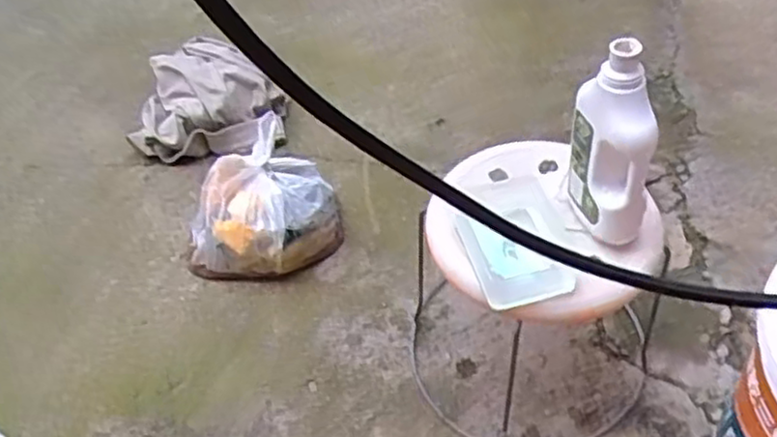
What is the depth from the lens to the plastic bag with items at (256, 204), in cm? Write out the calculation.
Opposite edges: (267, 112), (267, 277)
Actual size across the view ≈ 28.8 cm
Size in the image = 277 - 112 = 165 px
Focal length ≈ 740 px
Distance from the camera = focal length · actual size / size in the image = 740 · 28.8 / 165 = 129.2 cm
